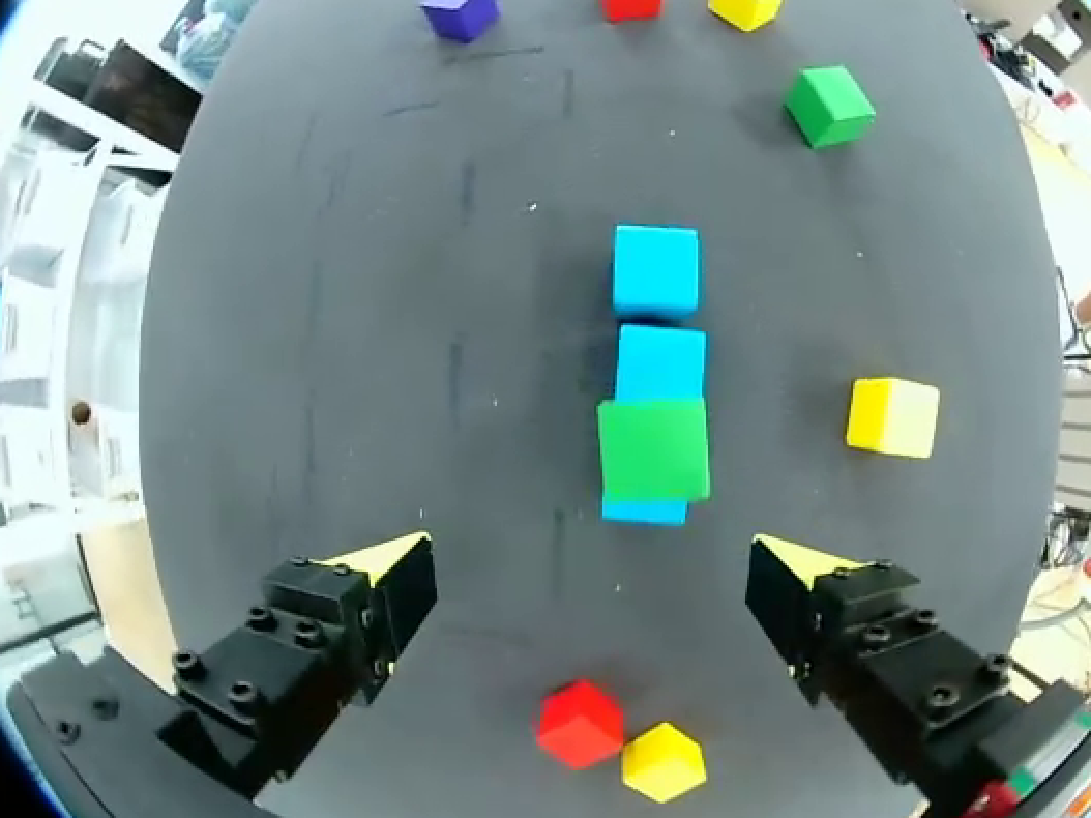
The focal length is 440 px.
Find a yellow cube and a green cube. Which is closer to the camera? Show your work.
Yellow cube: at (893, 413), depth ≈ 14.2 cm
Green cube: at (655, 440), depth ≈ 12.1 cm
Compare the depths: 12.1 < 14.2
Answer: green cube
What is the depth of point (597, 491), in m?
0.18
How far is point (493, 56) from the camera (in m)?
0.19
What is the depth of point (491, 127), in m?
0.19
